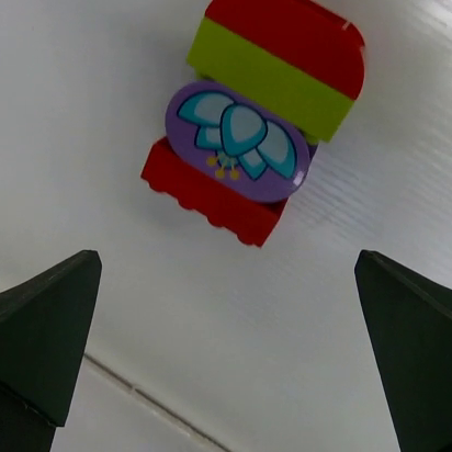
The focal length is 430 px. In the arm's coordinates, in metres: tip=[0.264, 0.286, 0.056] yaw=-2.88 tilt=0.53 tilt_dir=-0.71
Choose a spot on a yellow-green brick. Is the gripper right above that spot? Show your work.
Yellow-green brick: at (223, 56)
Going straight down, the gripper lands at: (258, 207)
Offset right in the image ≈ -0.014 m
Offset up in the image ≈ 0.062 m
Image right, in the arm's axes = (cos(yaw), sin(yaw)) = (cos(-2.88), sin(-2.88)) = (-0.966, -0.259)
Image up, in the arm's axes = (-sin(yaw), cos(yaw)) = (0.259, -0.966)
Move = offset right × image right + offset up × image up = -0.014 × (-0.966, -0.259) + 0.062 × (0.259, -0.966) = (0.030, -0.056) m
New position = tip + move = (0.264, 0.286) + (0.030, -0.056) = (0.294, 0.230) m
Distance to move = √(0.030² + (-0.056)²) = 0.064 m
Lined up (within 0.02 m)? 0.064 ≥ 0.02, so no
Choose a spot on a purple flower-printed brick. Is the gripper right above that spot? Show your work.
Purple flower-printed brick: at (221, 133)
Going straight down, the gripper lands at: (258, 207)
Offset right in the image ≈ -0.015 m
Offset up in the image ≈ 0.032 m
Image right, in the arm's axes = (cos(yaw), sin(yaw)) = (cos(-2.88), sin(-2.88)) = (-0.966, -0.259)
Image up, in the arm's axes = (-sin(yaw), cos(yaw)) = (0.259, -0.966)
Move = offset right × image right + offset up × image up = -0.015 × (-0.966, -0.259) + 0.032 × (0.259, -0.966) = (0.023, -0.027) m
New position = tip + move = (0.264, 0.286) + (0.023, -0.027) = (0.287, 0.259) m
Distance to move = √(0.023² + (-0.027)²) = 0.035 m
Lined up (within 0.02 m)? 0.035 ≥ 0.02, so no
